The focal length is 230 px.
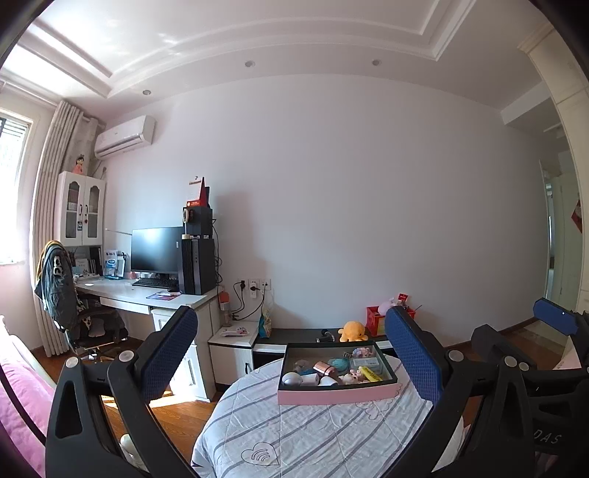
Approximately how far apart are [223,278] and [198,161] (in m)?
1.008

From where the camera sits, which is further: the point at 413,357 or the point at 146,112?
the point at 146,112

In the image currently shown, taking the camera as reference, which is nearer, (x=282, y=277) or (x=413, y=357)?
(x=413, y=357)

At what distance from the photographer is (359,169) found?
1647 millimetres

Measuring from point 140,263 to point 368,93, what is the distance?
2.475m

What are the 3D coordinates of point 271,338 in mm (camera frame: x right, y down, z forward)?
(-125, 672, 1468)

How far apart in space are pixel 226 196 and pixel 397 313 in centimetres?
174.6

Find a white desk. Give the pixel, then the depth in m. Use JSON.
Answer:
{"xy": [147, 296], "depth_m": 1.256}

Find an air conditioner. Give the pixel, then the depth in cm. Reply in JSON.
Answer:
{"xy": [123, 136], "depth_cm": 162.0}

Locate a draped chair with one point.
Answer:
[59,287]

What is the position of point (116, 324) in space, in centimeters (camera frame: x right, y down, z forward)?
(-136.3, 64.9, 131.2)

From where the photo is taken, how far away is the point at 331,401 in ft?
1.378

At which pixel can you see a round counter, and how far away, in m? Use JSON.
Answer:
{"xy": [313, 434], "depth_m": 0.322}

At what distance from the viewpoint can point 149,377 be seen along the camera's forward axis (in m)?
0.060

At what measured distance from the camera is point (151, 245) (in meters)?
1.579

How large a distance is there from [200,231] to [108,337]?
3.826 feet

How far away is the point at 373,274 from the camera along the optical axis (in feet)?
5.343

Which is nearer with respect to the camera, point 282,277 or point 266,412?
point 266,412

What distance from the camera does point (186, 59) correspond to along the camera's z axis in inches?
49.95

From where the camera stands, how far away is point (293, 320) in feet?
5.453

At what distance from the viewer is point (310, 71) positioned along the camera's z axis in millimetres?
1623
